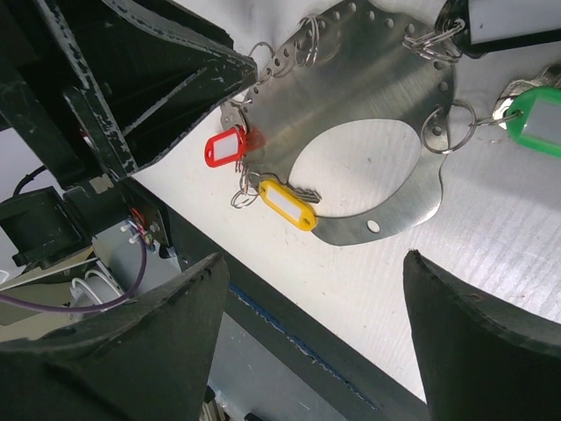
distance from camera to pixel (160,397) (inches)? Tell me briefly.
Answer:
Somewhere near 3.5 inches.
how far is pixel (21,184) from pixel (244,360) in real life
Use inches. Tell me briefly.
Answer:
14.0 inches or so.
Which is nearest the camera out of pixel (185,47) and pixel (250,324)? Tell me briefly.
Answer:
I'd say pixel (185,47).
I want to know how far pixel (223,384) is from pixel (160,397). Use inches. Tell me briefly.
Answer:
About 25.6 inches.
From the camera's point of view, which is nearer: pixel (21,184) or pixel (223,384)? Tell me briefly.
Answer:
Pixel (21,184), it seems.
